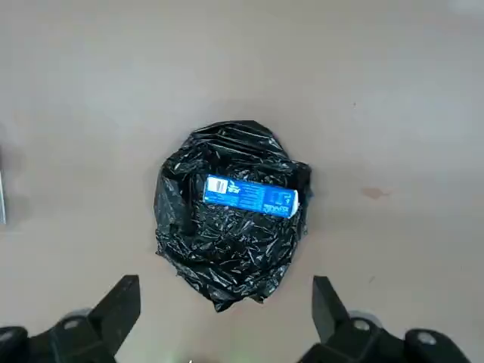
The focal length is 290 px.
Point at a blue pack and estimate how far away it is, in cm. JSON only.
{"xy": [268, 200], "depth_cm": 57.9}
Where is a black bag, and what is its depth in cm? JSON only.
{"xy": [232, 252], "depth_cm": 65.6}
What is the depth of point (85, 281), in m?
0.681
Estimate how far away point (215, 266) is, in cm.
63.8
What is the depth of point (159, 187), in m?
0.596
